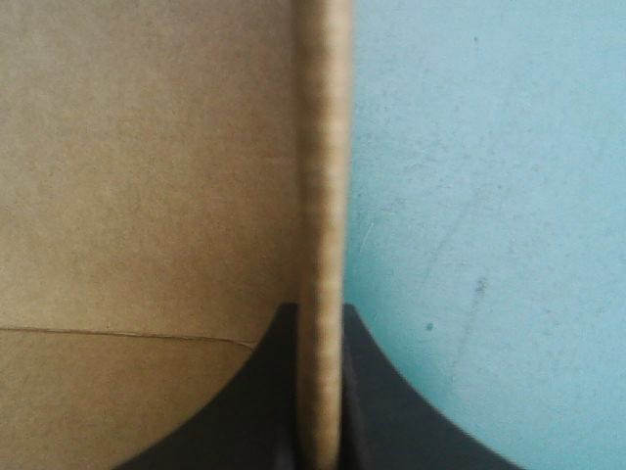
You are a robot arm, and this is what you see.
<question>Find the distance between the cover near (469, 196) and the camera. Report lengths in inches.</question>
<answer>Maybe 11.2in.</answer>
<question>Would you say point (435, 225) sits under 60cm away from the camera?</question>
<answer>Yes.</answer>
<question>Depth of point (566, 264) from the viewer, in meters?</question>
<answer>Estimated at 0.280m.</answer>
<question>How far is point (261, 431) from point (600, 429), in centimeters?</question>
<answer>That's roughly 28.4cm.</answer>
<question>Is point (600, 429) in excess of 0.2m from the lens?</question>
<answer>Yes.</answer>
